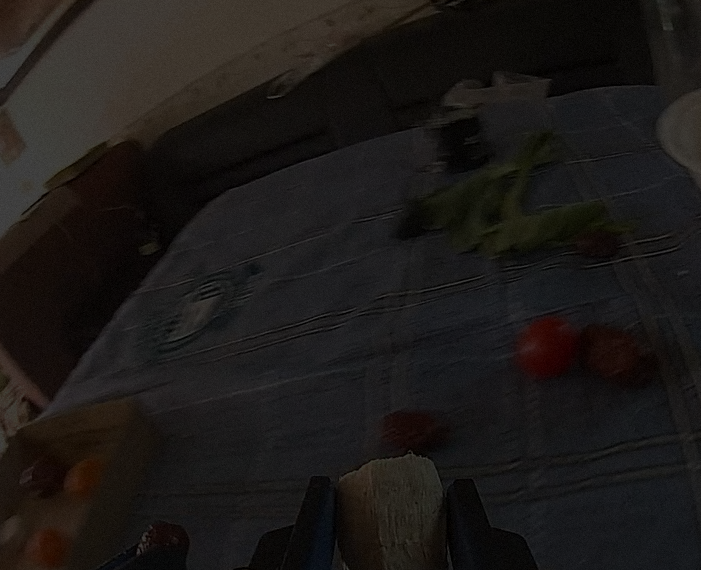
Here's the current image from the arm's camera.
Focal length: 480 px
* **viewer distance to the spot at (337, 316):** 35 cm
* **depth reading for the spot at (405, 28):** 123 cm
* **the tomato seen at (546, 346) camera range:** 21 cm
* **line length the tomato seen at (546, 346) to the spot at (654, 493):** 9 cm
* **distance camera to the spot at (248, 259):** 52 cm
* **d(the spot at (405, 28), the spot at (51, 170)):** 194 cm
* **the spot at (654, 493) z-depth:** 15 cm
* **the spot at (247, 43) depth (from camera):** 152 cm
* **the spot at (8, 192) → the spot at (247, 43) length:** 189 cm
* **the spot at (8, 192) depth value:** 233 cm
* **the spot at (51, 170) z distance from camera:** 213 cm
